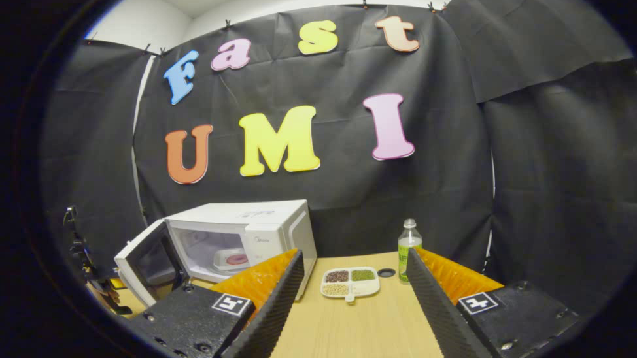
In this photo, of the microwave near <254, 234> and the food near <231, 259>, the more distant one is the food.
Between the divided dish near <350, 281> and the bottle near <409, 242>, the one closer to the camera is the bottle.
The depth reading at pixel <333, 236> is 789 mm.
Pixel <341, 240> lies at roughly 784 mm from the camera.
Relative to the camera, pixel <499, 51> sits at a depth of 409 mm.
